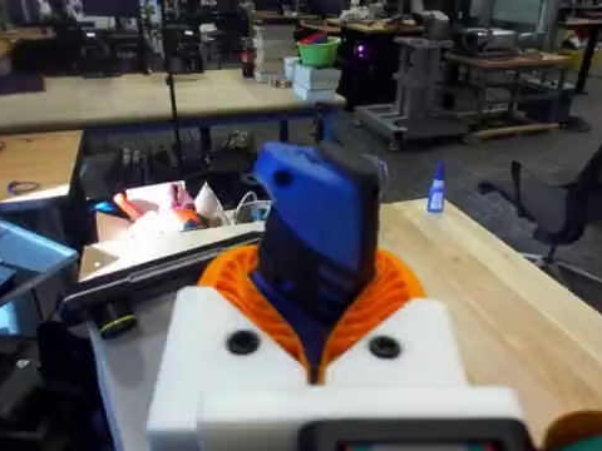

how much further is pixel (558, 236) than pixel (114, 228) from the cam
0.73 m
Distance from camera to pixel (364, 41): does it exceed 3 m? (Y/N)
Y
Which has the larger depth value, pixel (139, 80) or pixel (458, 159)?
Pixel (458, 159)
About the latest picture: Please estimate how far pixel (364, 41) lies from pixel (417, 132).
1.15 m
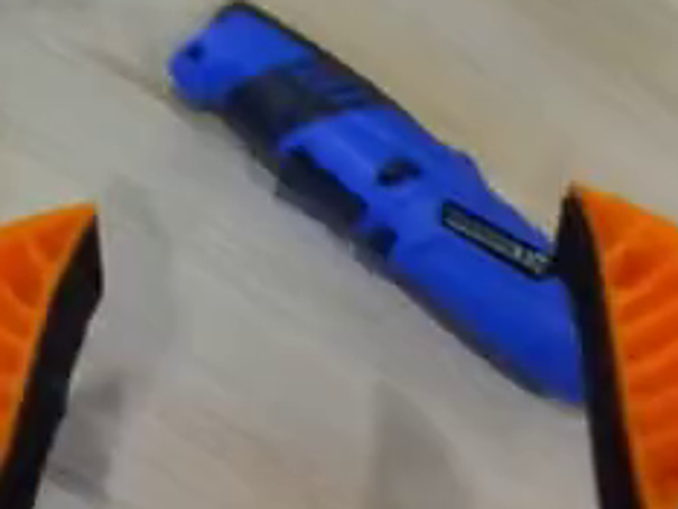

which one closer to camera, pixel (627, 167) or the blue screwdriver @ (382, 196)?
The blue screwdriver @ (382, 196)
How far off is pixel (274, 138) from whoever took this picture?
0.39 m
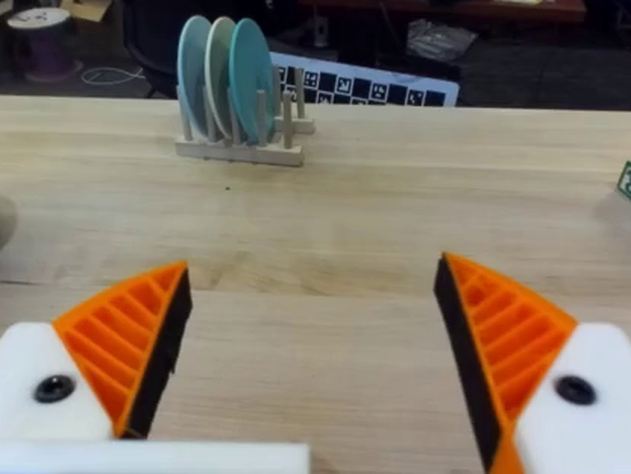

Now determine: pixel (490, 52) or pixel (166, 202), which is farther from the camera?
Pixel (490, 52)
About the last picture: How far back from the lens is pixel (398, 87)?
1.48 m
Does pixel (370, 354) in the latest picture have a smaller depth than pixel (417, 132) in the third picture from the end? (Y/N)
Y
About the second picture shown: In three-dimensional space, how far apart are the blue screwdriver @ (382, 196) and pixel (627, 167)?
0.14 m
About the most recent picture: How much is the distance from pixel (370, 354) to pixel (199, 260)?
0.15 m
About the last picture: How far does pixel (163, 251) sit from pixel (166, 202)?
0.07 m
